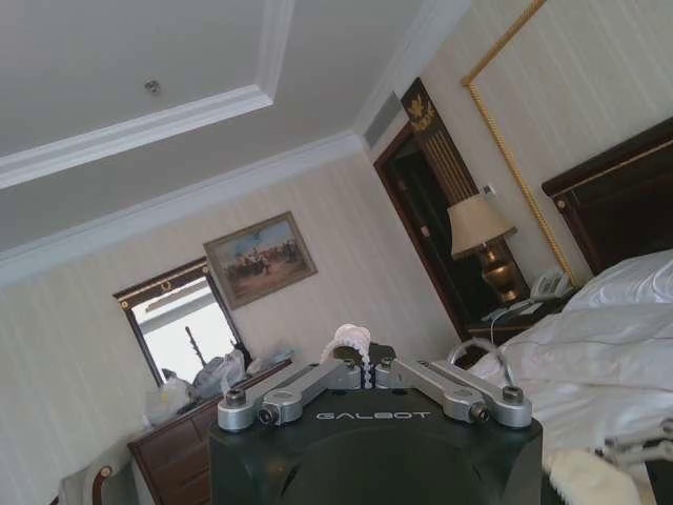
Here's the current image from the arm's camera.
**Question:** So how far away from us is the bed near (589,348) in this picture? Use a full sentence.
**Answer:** From the viewpoint of this photo, the bed near (589,348) is 1.28m away.

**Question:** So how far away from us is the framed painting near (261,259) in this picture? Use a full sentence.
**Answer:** From the viewpoint of this photo, the framed painting near (261,259) is 3.62m away.

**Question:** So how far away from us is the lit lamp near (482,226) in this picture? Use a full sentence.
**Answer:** From the viewpoint of this photo, the lit lamp near (482,226) is 2.57m away.

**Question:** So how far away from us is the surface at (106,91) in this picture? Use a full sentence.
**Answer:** From the viewpoint of this photo, the surface at (106,91) is 2.17m away.

